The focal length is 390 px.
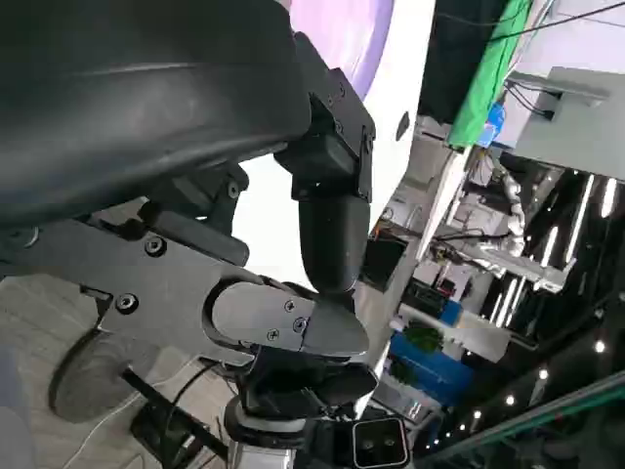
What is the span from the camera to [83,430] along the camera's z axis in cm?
127.0

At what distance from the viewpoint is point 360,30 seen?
1.264 ft

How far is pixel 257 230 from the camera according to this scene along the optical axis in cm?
37.2

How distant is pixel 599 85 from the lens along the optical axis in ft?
4.054

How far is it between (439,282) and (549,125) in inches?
130.16

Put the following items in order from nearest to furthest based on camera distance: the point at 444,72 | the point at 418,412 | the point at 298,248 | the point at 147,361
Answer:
1. the point at 298,248
2. the point at 444,72
3. the point at 147,361
4. the point at 418,412

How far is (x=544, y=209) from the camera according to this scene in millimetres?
4216

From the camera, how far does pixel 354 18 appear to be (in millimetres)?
366

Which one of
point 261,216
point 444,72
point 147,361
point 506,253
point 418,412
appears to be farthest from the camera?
point 418,412

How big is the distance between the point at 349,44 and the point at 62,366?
1.176m

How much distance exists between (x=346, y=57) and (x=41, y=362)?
44.40 inches

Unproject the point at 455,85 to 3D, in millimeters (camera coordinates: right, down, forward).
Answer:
(314, -345, 872)

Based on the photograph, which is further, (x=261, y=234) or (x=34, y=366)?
(x=34, y=366)

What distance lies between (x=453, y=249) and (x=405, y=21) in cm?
216.7

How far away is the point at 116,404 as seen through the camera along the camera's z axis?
1334mm

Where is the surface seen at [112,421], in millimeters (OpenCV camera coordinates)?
(-741, 675, 1377)

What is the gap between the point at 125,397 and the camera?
1358mm

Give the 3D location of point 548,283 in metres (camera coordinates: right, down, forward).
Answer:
(1.338, 0.279, 2.215)

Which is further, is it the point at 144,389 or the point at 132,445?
the point at 132,445

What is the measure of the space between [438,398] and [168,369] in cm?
384.7

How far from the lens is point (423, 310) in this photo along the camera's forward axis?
14.212 ft

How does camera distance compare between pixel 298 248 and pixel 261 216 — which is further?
pixel 298 248

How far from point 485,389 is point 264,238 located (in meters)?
4.758
